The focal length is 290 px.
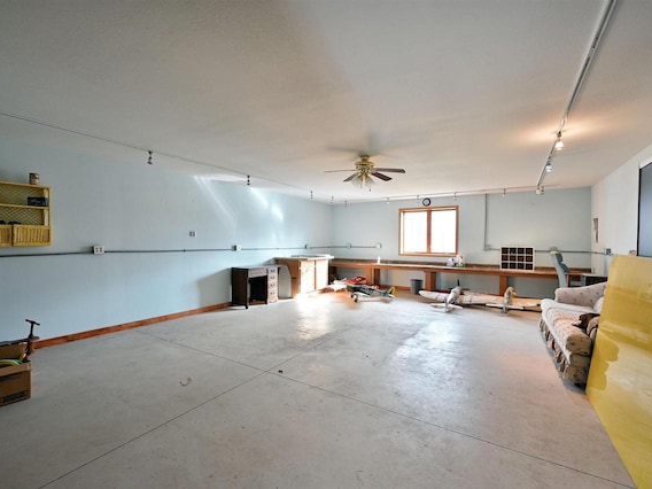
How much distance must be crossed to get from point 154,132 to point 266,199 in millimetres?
3934

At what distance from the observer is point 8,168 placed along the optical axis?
3547 mm

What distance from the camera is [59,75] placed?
2.19 meters

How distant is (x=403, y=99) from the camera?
249 cm

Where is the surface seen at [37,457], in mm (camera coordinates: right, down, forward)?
(-1865, 1375, 1868)

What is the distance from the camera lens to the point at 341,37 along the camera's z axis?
1.74 meters

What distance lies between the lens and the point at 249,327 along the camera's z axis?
15.4 ft

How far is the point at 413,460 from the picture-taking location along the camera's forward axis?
184 cm

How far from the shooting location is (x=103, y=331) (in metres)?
4.34

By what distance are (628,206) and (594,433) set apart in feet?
12.2

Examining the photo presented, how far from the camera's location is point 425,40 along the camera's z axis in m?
1.77

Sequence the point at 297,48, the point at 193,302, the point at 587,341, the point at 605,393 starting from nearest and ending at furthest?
the point at 297,48
the point at 605,393
the point at 587,341
the point at 193,302

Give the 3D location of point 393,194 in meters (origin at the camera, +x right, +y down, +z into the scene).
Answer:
(1.73, -1.29, 7.50)

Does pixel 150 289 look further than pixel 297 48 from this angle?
Yes

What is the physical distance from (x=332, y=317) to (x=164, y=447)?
11.9 ft

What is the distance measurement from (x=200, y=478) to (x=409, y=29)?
9.45 feet

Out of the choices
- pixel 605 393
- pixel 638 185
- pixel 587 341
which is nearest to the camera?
pixel 605 393

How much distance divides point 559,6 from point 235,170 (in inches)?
178

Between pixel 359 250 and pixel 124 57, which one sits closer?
pixel 124 57

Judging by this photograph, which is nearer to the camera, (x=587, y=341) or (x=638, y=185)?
(x=587, y=341)

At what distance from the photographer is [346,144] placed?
363cm

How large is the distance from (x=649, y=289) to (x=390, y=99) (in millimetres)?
2634

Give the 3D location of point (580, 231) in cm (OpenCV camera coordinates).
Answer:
(566, -29, 650)
